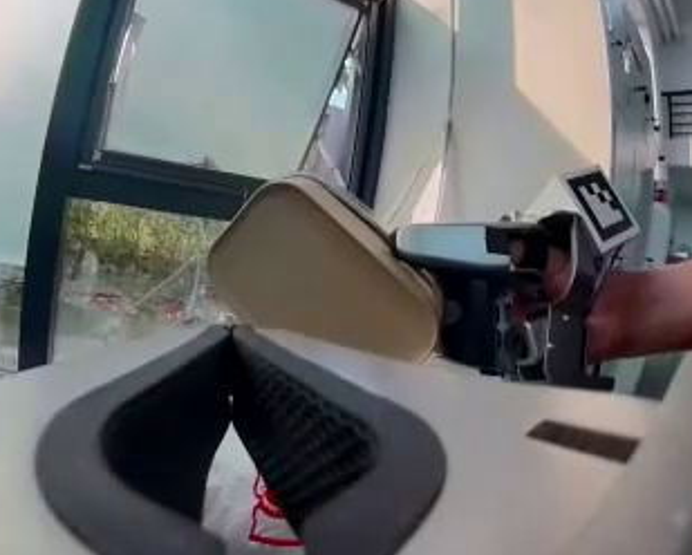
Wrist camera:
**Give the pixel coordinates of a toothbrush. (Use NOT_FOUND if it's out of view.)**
NOT_FOUND

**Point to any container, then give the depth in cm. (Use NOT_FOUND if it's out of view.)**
column 323, row 265, 24 cm

